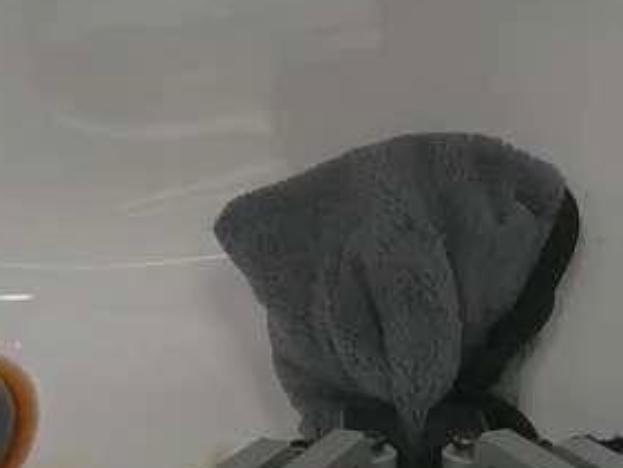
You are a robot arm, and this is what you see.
**Question:** How far away from the viewer does the spot at pixel (87,184) sit? No need to be exact.
**Answer:** 28 cm

**Question:** From where this photo was taken, how far away is the spot at pixel (91,440)? No need to be exact.
**Answer:** 27 cm

**Question:** quick q: the spot at pixel (100,422) under 64 cm from the cam? True or false?
**Answer:** true

**Question:** Depth estimate for the spot at pixel (288,142), please. No need to be exact.
**Answer:** 26 cm

**Question:** From this vantage point, how far off is the spot at pixel (272,45)? No need to be exact.
**Answer:** 25 cm

**Question:** Tell me the distance between the camera and the spot at pixel (157,232). No need to be exact.
**Answer:** 28 cm

**Question:** How far is the spot at pixel (146,451) from where the picture was taken? No need to be exact.
**Answer:** 27 cm

